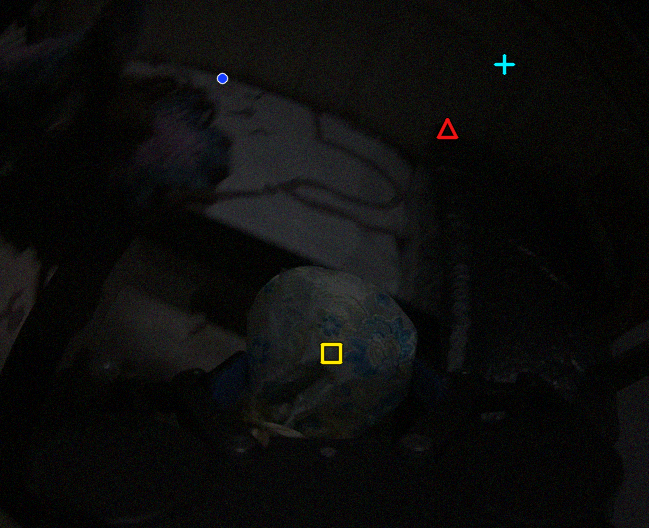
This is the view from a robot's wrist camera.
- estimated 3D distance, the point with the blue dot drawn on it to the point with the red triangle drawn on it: 32 centimetres.
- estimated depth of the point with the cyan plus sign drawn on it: 25 centimetres.
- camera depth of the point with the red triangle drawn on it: 31 centimetres.
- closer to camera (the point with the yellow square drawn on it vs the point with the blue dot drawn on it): The point with the yellow square drawn on it.
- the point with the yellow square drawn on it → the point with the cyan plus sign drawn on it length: 38 centimetres.
